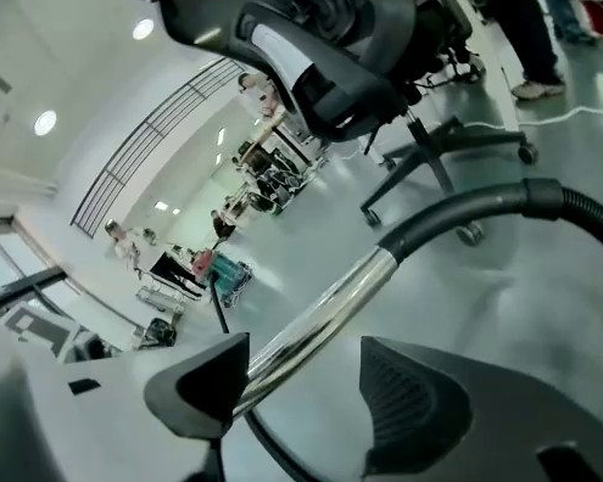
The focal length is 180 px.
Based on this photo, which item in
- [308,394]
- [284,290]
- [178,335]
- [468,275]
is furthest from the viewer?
[178,335]

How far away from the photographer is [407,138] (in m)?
1.020

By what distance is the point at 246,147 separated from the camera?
4016mm

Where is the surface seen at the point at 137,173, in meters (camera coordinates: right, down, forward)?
(-4.040, -1.716, 3.516)

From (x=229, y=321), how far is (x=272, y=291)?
0.530 meters

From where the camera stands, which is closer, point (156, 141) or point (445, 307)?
point (445, 307)

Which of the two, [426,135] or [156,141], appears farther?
[156,141]

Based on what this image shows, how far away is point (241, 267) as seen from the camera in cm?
160.8

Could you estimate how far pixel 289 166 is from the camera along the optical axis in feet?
6.854

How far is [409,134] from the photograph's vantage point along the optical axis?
3.344ft

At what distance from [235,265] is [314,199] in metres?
0.907

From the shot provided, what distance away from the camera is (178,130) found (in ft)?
12.545

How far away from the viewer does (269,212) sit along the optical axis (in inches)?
80.80

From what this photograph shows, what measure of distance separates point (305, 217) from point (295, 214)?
0.841ft

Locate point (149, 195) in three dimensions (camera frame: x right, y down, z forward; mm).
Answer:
(-3982, -1240, 3969)

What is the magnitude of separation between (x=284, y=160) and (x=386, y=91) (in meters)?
1.946

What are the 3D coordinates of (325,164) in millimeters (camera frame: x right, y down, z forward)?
(272, -855, 1984)

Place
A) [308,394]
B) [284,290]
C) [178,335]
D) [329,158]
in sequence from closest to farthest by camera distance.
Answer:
[308,394], [284,290], [329,158], [178,335]

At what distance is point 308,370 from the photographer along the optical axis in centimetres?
53.4

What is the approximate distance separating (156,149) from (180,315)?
13.607 feet

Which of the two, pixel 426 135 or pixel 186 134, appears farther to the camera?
pixel 186 134

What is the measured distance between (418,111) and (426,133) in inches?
41.49

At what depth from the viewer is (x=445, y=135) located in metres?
0.493
